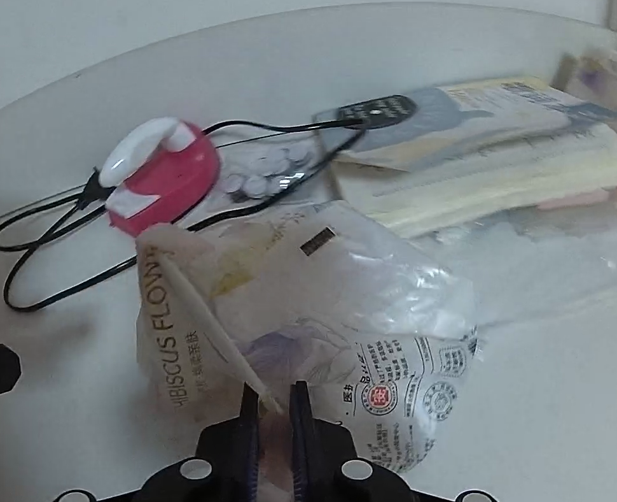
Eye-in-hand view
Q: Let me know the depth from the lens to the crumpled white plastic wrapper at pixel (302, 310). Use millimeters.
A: 133
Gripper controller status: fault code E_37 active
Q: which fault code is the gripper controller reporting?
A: The gripper controller is reporting fault code E_37.
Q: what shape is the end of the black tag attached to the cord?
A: Rounded
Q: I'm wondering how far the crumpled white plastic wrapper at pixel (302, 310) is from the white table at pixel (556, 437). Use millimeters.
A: 139
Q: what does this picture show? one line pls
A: A gripper holding a crumpled printed plastic wrapper above a white surface, with a pink and white corded item and some papers behind it.
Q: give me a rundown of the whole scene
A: A dark gripper is holding a crumpled, translucent printed wrapper over a white surface. Behind it are a pink and white item with a black cord, a clear bag of small whitish round pieces, and what looks like a book or stack of paper with a black tag on top. More clear plastic lies off to the right.
